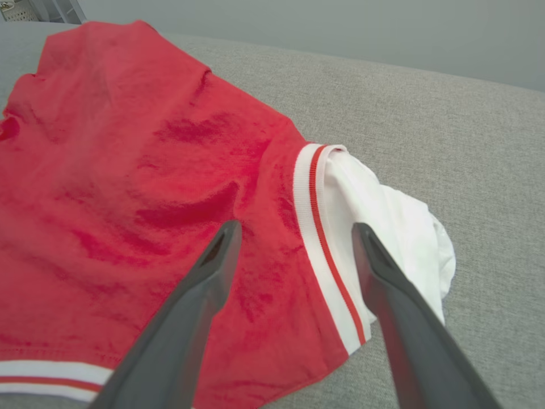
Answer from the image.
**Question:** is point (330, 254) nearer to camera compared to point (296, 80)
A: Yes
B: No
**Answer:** A

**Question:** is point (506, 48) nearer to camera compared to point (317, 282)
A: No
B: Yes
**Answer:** A

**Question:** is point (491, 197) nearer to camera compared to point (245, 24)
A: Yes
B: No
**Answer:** A

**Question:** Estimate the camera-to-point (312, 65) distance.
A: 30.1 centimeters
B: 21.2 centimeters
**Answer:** A

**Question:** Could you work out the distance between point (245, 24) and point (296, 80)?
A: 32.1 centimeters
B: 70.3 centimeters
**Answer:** A

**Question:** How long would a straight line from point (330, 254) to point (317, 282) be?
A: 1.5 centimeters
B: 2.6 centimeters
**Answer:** A

